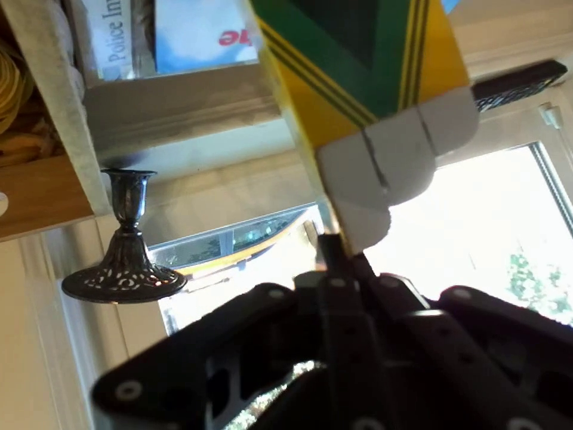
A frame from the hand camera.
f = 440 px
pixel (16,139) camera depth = 10 in
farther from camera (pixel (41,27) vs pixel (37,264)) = pixel (37,264)
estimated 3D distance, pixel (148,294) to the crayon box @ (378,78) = 9 in
